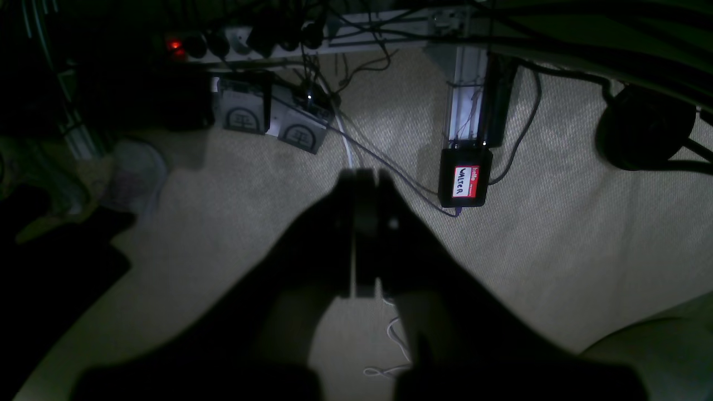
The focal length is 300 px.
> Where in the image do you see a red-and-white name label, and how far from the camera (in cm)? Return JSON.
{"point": [464, 179], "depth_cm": 68.5}
